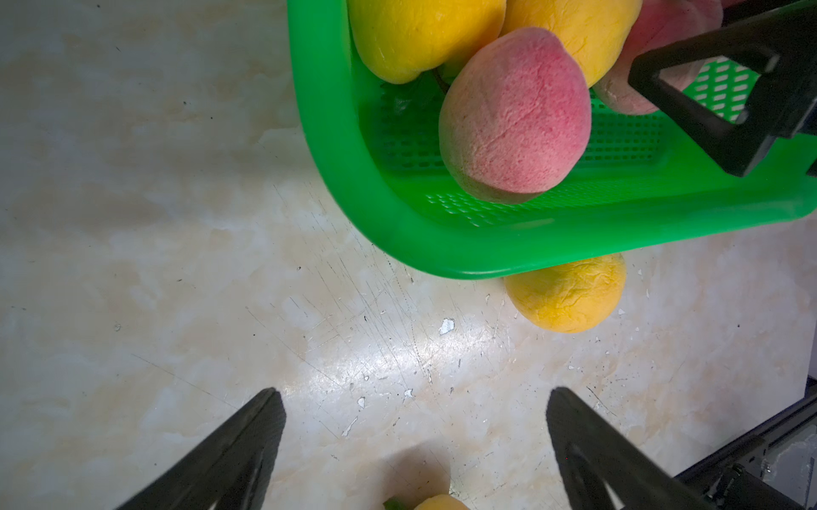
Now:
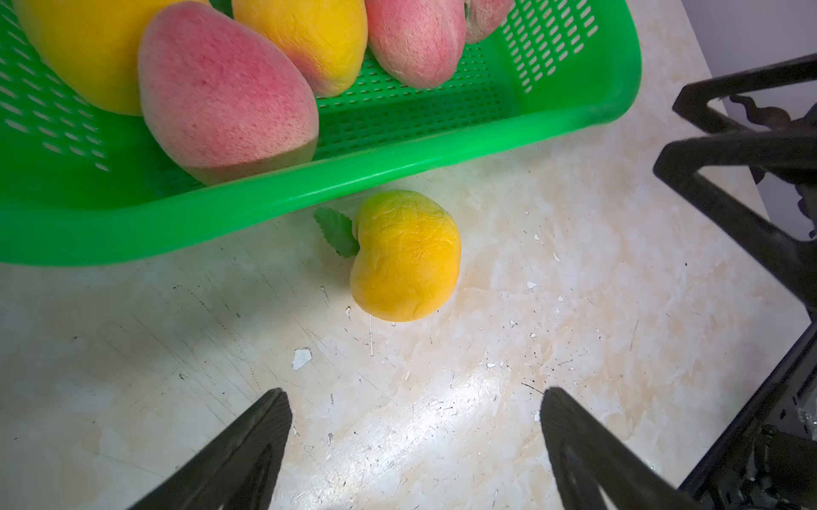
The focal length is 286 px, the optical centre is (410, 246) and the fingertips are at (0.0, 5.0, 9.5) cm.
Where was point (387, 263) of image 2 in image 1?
[579, 294]
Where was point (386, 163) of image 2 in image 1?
[629, 237]
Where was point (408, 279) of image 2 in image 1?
[588, 310]
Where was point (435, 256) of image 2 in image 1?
[613, 298]
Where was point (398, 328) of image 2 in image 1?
[518, 321]
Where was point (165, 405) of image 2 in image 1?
[351, 336]
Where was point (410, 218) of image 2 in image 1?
[607, 261]
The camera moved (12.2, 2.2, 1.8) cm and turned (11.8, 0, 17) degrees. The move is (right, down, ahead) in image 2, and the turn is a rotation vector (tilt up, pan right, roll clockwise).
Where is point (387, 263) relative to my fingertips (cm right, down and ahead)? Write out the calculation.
In image 1: (579, 294)
Lens distortion: small
Corrected for the turn = (579, 294) rotated by (-11.8, 0, -17) degrees = (601, 302)
Parallax in x = 601 - 387 = 214 px
Pixels from centre = 601 - 410 = 191 px
Depth = (focal length * move right - pixels from centre * move ahead) / parallax = (286 * 12.2 - 191 * 1.8) / 214 = (3489.2 - 343.8) / 214 = 3145.4 / 214 = 14.7 cm
Right of the camera = (x - centre x) * depth / focal length = (387 - 410) * 14.7 / 286 = -1.2 cm
Down from the camera = (y - centre y) * depth / focal length = (263 - 246) * 14.7 / 286 = 0.9 cm
From the fingertips = (right, down, depth) - fingertips = (-1.2, 0.9, 14.7) - (0.0, 5.0, 9.5) = (-1.2, -4.1, 5.2) cm
Would the fingertips close on that exact spot? no
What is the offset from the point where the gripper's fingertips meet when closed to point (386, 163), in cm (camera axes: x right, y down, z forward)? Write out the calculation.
In image 1: (629, 237)
Lens distortion: small
Corrected for the turn = (629, 237) rotated by (-11.8, 0, -17) degrees = (624, 232)
Parallax in x = 624 - 386 = 238 px
Pixels from centre = 624 - 410 = 214 px
Depth = (focal length * move right - pixels from centre * move ahead) / parallax = (286 * 12.2 - 214 * 1.8) / 238 = (3489.2 - 385.2) / 238 = 3104 / 238 = 13.0 cm
Right of the camera ≈ -1.1 cm
Down from the camera ≈ -3.5 cm
From the fingertips = (right, down, depth) - fingertips = (-1.1, -3.5, 13.0) - (0.0, 5.0, 9.5) = (-1.1, -8.5, 3.5) cm
Would the fingertips close on that exact spot? no
